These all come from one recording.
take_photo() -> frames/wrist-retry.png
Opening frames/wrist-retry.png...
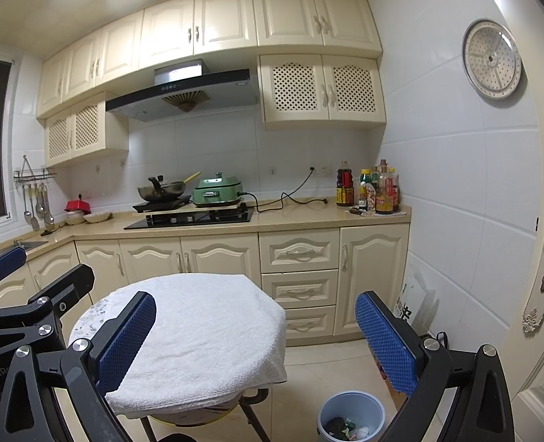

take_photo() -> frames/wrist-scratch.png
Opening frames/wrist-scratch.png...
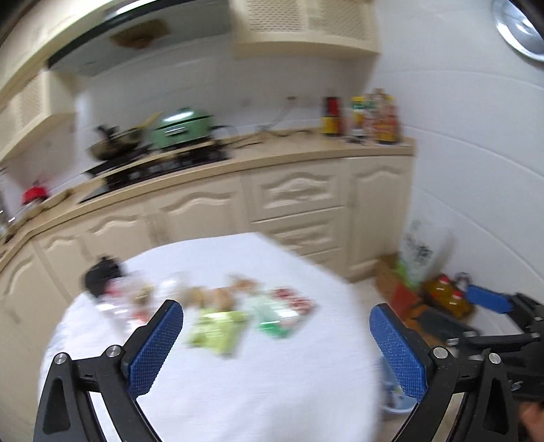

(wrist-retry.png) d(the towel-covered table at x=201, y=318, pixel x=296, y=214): 88.3cm
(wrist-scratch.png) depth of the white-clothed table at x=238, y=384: 21.3cm
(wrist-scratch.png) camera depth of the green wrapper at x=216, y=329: 28.3cm
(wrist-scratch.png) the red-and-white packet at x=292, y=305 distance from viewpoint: 30.9cm
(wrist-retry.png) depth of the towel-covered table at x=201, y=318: 54.2cm
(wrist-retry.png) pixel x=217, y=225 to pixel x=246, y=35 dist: 110.1cm
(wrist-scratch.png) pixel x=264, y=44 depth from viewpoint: 86.8cm
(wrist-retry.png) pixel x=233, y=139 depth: 161.8cm
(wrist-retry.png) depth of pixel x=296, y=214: 132.3cm
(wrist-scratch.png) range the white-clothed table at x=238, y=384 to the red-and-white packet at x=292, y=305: 13.7cm
